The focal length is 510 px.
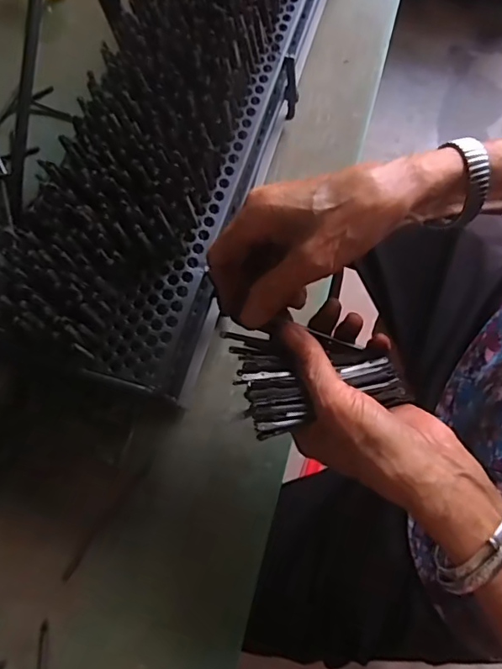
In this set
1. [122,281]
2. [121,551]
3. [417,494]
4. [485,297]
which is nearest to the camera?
[417,494]

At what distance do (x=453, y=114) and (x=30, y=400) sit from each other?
1.164 m

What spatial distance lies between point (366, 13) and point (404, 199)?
15.51 inches

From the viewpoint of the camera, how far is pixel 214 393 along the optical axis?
0.441 m

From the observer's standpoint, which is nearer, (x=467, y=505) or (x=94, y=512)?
(x=467, y=505)

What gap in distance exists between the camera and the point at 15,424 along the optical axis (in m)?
0.435

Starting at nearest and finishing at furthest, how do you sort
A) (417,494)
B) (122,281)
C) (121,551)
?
(417,494), (122,281), (121,551)

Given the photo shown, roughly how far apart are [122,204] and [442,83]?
44.95 inches

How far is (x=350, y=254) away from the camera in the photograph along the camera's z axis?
290mm

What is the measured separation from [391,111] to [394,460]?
3.637 ft

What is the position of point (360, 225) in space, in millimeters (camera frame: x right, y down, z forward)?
(63, -62, 282)

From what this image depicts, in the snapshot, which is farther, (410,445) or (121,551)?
(121,551)

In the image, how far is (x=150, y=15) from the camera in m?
0.411

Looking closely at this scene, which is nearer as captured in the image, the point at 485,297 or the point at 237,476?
the point at 237,476

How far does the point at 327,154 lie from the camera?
497 millimetres

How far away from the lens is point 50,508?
422mm

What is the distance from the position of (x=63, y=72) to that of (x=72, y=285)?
12.60 inches

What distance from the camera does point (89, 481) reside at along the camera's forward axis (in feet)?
1.385

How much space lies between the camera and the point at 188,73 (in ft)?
1.286

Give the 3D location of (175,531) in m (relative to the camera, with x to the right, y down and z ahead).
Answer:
(-0.056, 0.151, 0.414)

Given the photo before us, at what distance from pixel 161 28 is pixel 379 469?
37.0 centimetres

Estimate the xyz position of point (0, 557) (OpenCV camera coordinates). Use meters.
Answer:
(-0.186, 0.167, 0.419)

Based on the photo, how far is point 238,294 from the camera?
0.325m
